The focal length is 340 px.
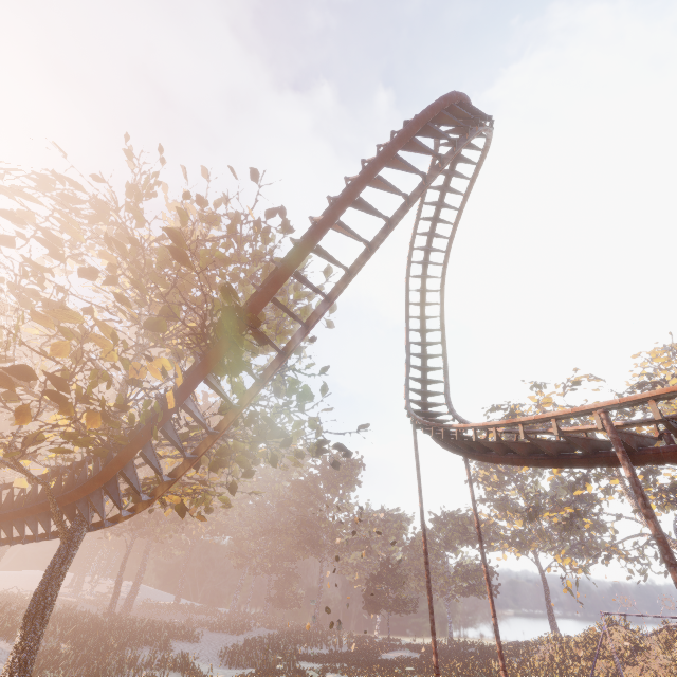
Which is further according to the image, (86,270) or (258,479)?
(258,479)

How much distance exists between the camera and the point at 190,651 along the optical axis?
3509 cm

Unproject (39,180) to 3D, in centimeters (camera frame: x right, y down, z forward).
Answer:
(-946, -500, 1071)

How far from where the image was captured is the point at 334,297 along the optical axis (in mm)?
8977

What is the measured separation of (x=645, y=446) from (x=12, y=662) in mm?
15747

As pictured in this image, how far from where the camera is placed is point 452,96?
10883 millimetres

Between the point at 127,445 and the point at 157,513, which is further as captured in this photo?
the point at 157,513

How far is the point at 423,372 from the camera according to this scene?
19.7 m

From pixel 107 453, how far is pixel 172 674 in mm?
26643

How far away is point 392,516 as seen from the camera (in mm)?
68938

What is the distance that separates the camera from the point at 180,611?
62.9 meters

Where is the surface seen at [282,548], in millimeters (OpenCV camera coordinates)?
(-12664, 47880, 77188)

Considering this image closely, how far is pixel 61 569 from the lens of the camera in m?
9.55

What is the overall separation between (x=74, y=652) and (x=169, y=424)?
2818 centimetres

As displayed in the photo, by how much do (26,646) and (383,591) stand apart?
43.9m

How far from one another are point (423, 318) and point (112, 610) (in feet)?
167

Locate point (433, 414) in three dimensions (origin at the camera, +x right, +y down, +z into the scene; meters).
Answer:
(4.77, 3.81, 17.05)

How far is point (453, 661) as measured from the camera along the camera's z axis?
33.8 metres

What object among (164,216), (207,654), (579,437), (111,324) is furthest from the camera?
(111,324)

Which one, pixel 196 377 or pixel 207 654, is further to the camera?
pixel 207 654

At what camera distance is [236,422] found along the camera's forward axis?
9.84 m

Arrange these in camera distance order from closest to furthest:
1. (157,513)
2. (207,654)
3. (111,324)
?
1. (207,654)
2. (157,513)
3. (111,324)

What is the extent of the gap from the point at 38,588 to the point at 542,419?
13900mm
